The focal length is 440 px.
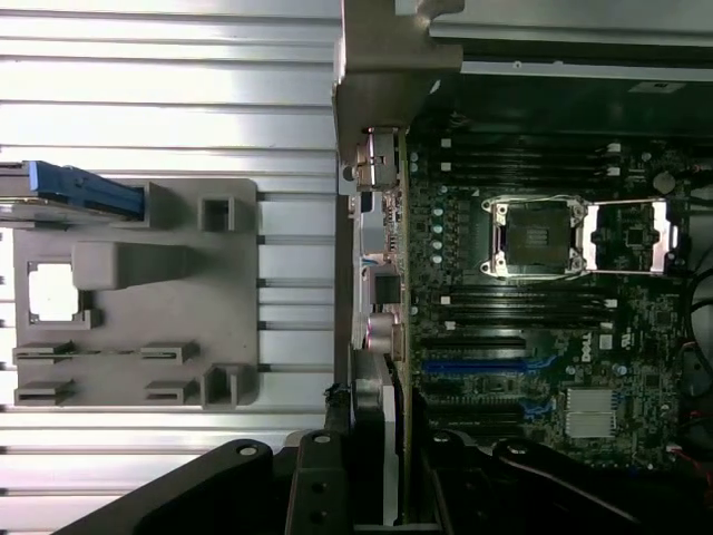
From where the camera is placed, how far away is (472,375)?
396 millimetres

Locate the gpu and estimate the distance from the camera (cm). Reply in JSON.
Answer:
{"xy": [384, 436], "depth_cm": 11.6}

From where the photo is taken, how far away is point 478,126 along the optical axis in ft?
1.226

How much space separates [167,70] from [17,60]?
0.449 ft

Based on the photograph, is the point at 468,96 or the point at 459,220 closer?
the point at 468,96

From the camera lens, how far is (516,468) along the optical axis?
0.315 feet

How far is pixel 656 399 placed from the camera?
1.317ft

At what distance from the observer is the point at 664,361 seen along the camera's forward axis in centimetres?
40.0

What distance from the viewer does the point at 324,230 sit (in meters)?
0.406

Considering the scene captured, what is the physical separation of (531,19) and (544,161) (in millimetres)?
134

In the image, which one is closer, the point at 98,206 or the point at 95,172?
the point at 98,206

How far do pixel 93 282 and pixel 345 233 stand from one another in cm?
20.1

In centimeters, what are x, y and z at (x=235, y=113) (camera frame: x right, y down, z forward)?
(-11.0, -14.6, 40.0)

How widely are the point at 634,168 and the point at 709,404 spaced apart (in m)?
0.226

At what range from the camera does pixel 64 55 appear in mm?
396

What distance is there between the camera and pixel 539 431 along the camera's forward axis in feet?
1.309

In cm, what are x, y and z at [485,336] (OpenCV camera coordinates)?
(11.6, 5.7, 39.3)

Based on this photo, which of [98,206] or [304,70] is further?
[304,70]
